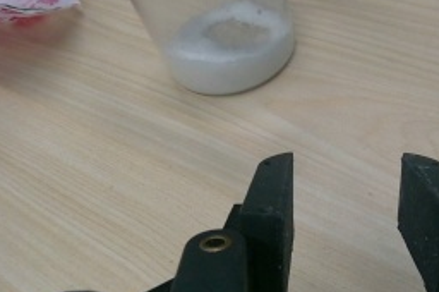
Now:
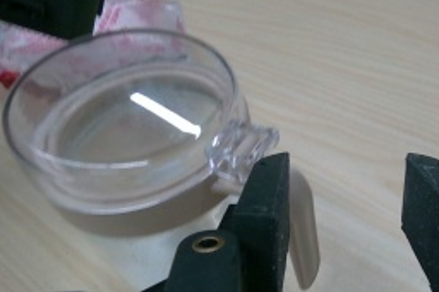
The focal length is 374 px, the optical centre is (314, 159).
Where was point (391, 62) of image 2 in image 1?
out of view
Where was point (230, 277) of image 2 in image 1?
on the gripper
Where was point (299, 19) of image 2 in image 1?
out of view
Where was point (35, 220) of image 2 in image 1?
out of view
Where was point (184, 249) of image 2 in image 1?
on the gripper
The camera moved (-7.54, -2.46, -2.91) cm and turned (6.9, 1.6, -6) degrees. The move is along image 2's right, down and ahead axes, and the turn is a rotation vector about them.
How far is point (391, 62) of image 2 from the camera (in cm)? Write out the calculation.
Same point in image 1: out of view, so can't triangulate
Depth ≈ 32.5 cm
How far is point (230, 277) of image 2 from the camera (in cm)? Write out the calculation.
Same point in image 1: it moves with the camera, so can't triangulate
Depth ≈ 6.0 cm
